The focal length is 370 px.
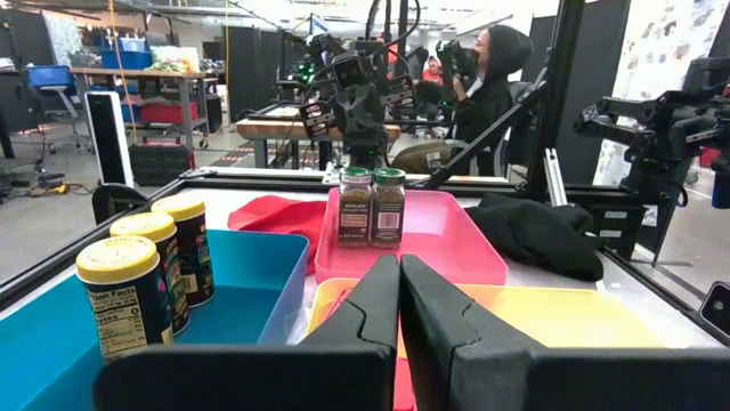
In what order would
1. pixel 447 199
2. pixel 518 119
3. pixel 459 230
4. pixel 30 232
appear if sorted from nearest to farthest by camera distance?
pixel 459 230 → pixel 447 199 → pixel 518 119 → pixel 30 232

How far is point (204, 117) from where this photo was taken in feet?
14.89

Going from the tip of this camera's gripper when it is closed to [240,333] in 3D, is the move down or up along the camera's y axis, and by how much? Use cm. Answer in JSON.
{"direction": "down", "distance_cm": 10.0}

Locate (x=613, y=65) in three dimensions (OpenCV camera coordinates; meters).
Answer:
(2.015, -1.172, 3.002)

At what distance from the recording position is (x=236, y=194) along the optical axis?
2.387ft

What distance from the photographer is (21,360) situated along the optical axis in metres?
0.27

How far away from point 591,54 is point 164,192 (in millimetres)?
3467

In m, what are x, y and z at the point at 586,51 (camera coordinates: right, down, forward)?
(1.823, -1.301, 3.043)

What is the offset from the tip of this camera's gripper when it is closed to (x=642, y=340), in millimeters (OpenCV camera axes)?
(197, 81, 166)

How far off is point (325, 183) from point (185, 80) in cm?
411.8

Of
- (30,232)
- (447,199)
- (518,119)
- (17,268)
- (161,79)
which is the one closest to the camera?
(447,199)

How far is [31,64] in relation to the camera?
4101 millimetres

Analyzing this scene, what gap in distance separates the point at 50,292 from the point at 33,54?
551.2cm

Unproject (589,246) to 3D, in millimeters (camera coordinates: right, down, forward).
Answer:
(278, 47, 461)

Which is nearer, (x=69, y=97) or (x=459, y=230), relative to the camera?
(x=459, y=230)

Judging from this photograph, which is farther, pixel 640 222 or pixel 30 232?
pixel 30 232

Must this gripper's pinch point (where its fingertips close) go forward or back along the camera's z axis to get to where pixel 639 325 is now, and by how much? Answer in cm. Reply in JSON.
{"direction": "forward", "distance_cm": 17.0}

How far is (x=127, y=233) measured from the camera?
29.8 centimetres

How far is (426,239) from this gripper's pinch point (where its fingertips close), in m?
0.46

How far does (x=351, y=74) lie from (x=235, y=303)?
1.240 ft

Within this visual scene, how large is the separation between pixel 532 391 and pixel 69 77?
5.66 m

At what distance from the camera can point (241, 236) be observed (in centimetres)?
41.0

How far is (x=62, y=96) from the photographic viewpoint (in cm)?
420.3

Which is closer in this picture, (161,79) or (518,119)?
(518,119)

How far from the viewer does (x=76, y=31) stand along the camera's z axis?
172.91 inches

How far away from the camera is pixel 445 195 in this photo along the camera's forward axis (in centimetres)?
56.8

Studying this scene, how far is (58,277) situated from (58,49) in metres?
5.39
